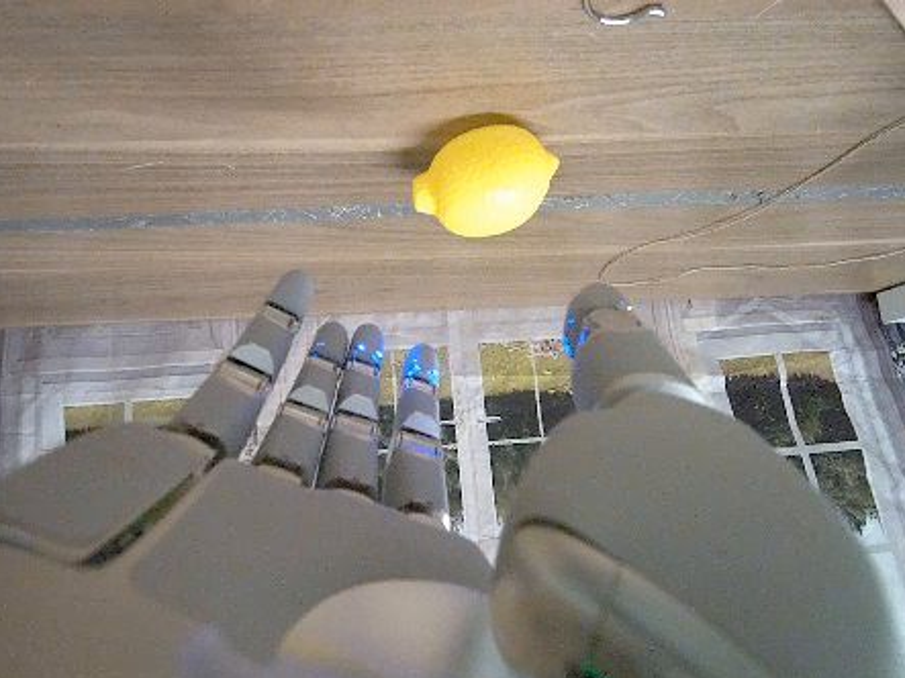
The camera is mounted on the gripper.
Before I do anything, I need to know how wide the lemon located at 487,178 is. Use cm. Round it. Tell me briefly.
Something like 7 centimetres.
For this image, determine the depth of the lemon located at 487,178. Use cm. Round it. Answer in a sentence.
It's about 26 centimetres away.
